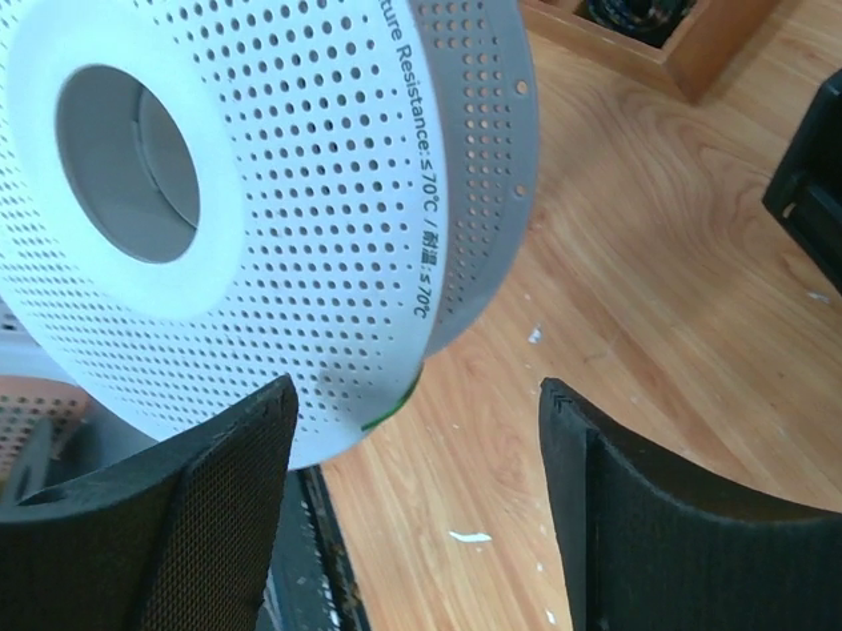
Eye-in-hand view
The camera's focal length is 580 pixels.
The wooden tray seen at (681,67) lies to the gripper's right.
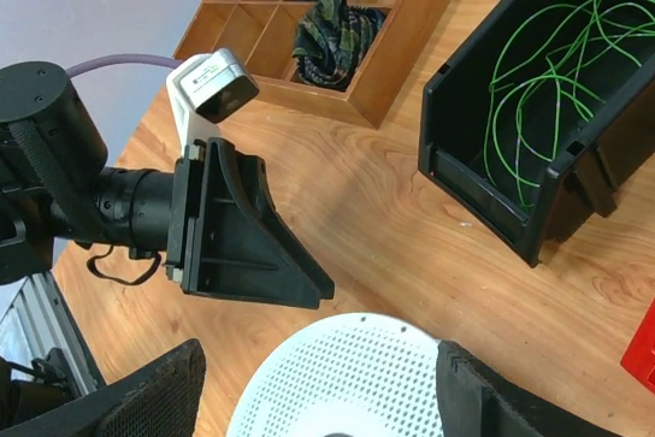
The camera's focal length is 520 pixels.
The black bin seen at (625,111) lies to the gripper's right.
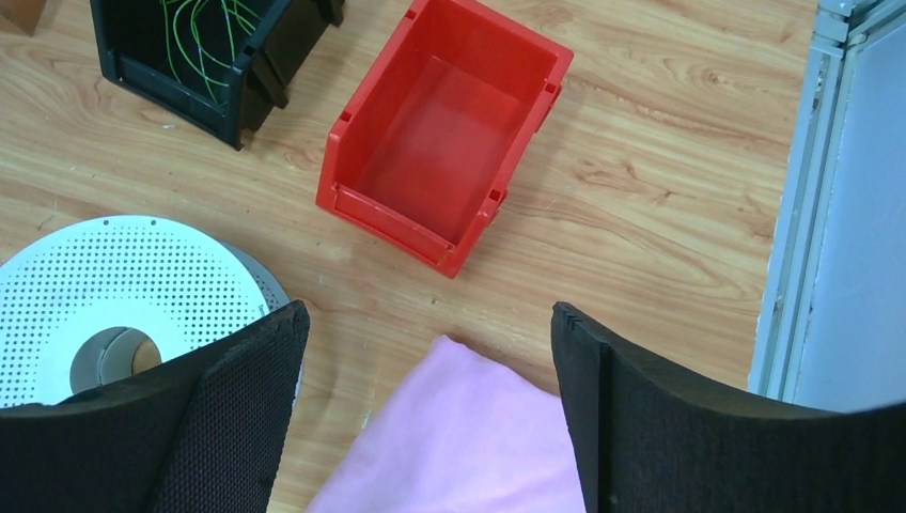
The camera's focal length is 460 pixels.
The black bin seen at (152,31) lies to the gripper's left.
